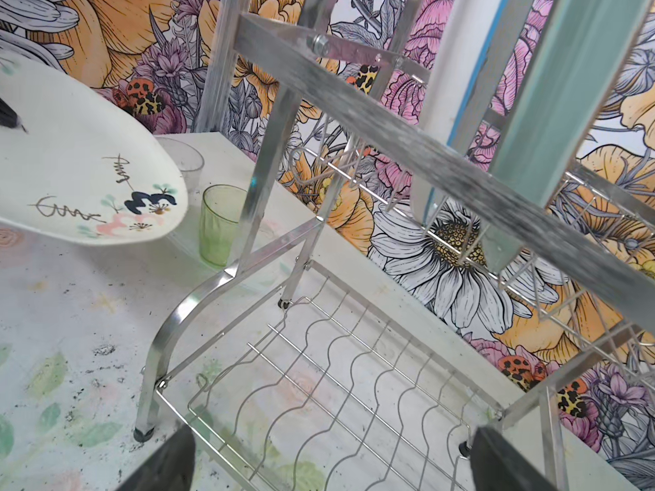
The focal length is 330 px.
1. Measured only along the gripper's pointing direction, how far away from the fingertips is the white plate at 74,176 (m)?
approximately 0.203 m
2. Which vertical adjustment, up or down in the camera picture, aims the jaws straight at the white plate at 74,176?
up
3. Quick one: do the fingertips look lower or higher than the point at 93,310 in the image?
lower
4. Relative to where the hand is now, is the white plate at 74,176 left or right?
left
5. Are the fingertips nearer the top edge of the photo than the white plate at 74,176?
no
